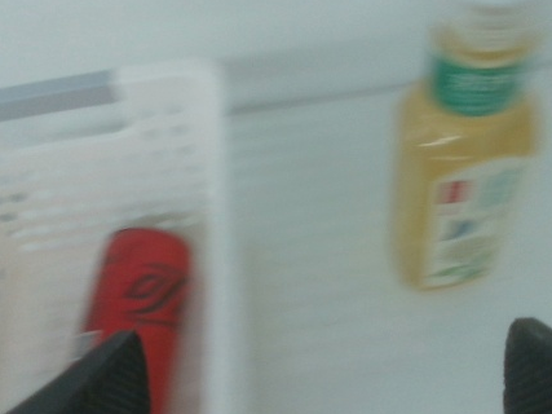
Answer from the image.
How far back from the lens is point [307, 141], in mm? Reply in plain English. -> The range from the camera to point [307, 141] is 463 millimetres.
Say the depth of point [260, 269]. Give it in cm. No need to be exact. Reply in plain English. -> The camera is separated from point [260, 269] by 40 centimetres.
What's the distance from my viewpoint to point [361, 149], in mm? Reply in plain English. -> Seen from the camera, point [361, 149] lies at a depth of 449 millimetres.
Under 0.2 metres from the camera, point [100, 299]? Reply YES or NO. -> NO
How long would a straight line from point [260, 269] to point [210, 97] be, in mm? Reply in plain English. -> Point [260, 269] and point [210, 97] are 146 millimetres apart.
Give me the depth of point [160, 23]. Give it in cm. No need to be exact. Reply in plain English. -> Point [160, 23] lies at roughly 43 centimetres from the camera.
